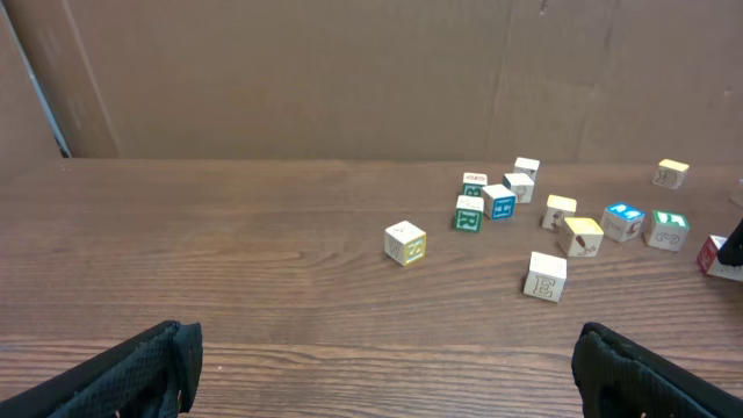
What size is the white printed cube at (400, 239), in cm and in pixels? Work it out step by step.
True span ~ 4.9 cm
Endpoints: (386, 230), (424, 256)
Span in pixels = sqrt((424 - 386)**2 + (256 - 230)**2) = 46 px
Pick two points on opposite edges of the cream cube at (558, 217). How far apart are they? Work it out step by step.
True span ~ 4.0 cm
Endpoints: (555, 231), (563, 198)
Span in pixels = sqrt((563 - 555)**2 + (231 - 198)**2) = 34 px
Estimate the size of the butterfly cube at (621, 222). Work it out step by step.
True span ~ 4.1 cm
Endpoints: (604, 215), (640, 230)
Span in pixels = sqrt((640 - 604)**2 + (230 - 215)**2) = 39 px
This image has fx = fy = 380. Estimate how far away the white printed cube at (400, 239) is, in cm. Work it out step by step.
Distance = focal length * true span / span in pixels = 380 * 4.9 / 46 = 40.5 cm
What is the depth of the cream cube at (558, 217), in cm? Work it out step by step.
Distance = focal length * true span / span in pixels = 380 * 4.0 / 34 = 44.7 cm
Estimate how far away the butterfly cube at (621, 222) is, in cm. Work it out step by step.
Distance = focal length * true span / span in pixels = 380 * 4.1 / 39 = 39.9 cm
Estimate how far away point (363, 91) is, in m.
0.592
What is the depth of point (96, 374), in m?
0.066
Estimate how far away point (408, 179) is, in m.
0.561
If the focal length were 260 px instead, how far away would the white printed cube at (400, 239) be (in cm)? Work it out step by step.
Distance = focal length * true span / span in pixels = 260 * 4.9 / 46 = 27.7 cm
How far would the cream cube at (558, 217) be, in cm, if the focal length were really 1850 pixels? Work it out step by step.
Distance = focal length * true span / span in pixels = 1850 * 4.0 / 34 = 217.6 cm
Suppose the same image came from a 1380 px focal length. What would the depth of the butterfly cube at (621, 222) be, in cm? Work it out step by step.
Distance = focal length * true span / span in pixels = 1380 * 4.1 / 39 = 145.1 cm
